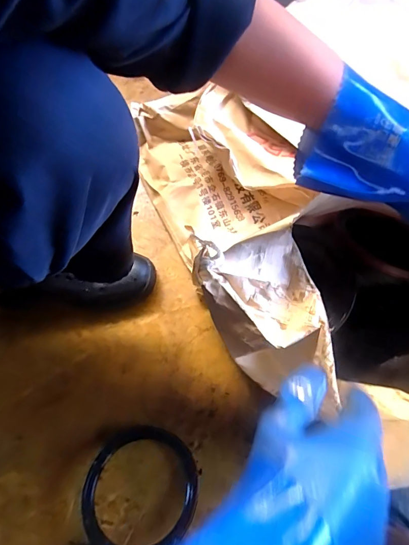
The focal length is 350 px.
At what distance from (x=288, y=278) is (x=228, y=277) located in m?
0.08

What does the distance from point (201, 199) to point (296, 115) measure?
1.126 feet

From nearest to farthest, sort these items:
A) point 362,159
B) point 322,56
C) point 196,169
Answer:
point 322,56, point 362,159, point 196,169

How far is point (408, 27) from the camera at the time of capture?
2.467ft

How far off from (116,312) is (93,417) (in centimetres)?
15.4

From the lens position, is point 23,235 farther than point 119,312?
No

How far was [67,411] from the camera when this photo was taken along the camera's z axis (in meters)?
0.56

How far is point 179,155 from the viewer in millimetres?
676

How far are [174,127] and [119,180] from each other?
0.47m

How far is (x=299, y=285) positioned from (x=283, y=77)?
0.20 metres

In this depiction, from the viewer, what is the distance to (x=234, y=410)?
1.784ft

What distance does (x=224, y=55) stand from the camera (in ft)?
0.84

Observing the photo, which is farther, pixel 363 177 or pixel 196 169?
pixel 196 169

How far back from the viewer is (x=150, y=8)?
21.6 centimetres

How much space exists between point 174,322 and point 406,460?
1.185 ft

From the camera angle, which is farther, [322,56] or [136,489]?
[136,489]

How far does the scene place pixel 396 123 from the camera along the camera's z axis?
280mm

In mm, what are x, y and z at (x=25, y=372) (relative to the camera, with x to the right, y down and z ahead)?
(-268, 146, 576)

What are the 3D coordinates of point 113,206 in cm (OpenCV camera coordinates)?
(-7.5, -5.8, 30.0)

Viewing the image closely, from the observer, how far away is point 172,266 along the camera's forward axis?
63.1 cm

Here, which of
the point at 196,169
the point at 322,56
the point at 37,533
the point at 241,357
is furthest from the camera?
the point at 196,169

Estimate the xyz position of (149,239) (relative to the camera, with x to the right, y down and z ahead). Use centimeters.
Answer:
(-9.8, -6.5, 65.5)

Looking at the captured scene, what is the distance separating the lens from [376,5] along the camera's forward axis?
739 mm
